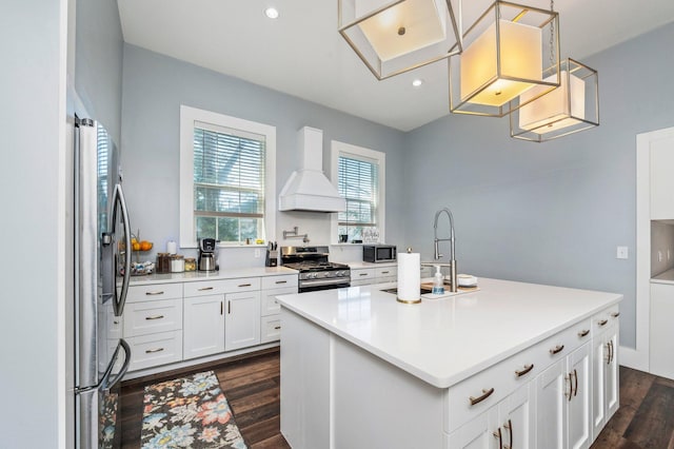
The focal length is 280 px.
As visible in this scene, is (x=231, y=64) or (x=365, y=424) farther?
(x=231, y=64)

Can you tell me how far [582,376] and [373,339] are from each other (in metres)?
1.36

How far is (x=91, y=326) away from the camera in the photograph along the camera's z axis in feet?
3.30

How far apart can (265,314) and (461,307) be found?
2174mm

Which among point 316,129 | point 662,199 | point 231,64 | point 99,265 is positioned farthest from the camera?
point 316,129

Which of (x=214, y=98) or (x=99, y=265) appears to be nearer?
(x=99, y=265)

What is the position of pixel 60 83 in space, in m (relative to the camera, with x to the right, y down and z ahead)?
(-0.86, -0.44, 0.87)

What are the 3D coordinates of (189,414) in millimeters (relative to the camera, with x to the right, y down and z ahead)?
(-1055, 1356, 1989)

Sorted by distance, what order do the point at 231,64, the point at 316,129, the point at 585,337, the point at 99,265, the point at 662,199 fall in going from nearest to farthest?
the point at 99,265, the point at 585,337, the point at 662,199, the point at 231,64, the point at 316,129

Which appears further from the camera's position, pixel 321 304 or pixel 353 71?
pixel 353 71

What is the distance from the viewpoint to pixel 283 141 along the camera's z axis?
12.9ft

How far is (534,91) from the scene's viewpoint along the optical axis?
5.90 ft

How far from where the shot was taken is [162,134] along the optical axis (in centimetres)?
308

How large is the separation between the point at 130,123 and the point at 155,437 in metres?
2.84

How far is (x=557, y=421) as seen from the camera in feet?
4.36

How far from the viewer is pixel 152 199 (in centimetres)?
300

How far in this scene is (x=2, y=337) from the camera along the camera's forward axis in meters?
0.82

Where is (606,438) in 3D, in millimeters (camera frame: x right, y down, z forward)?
(1689, 1346, 1751)

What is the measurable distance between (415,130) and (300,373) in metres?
4.77

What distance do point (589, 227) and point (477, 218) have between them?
4.19ft

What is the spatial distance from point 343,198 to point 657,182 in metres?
3.31

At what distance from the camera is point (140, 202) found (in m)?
2.93

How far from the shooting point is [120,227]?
1473 millimetres
